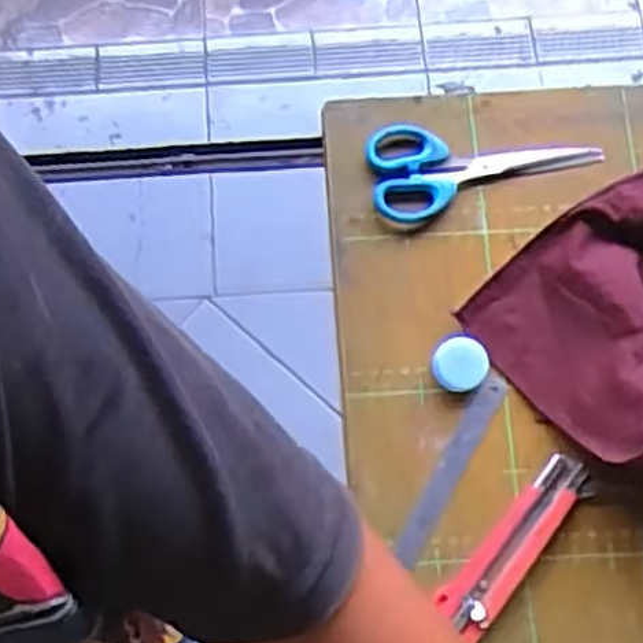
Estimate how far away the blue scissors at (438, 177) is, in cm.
58.5
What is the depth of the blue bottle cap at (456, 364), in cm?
55.2
